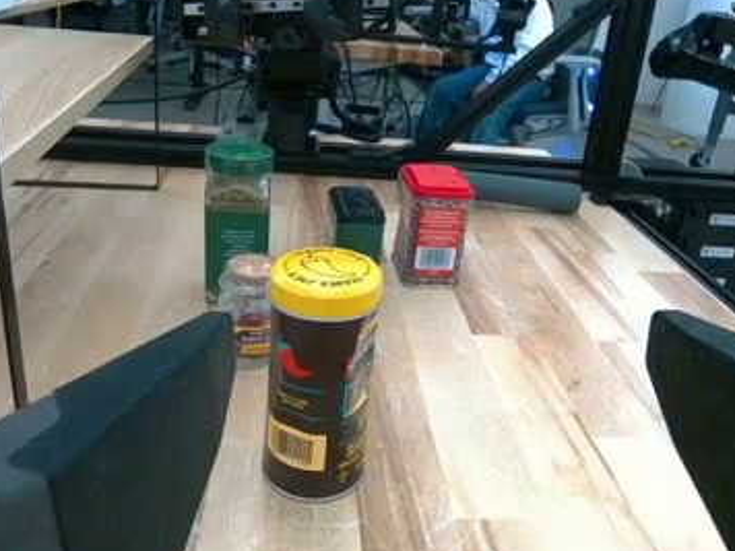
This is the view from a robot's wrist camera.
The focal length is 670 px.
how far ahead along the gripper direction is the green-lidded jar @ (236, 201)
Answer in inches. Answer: 12.7
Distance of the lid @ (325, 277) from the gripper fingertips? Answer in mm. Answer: 177
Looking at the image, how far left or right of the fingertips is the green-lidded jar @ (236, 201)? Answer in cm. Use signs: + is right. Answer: -11.3
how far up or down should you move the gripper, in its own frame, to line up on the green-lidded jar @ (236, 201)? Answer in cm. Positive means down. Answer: 7.6
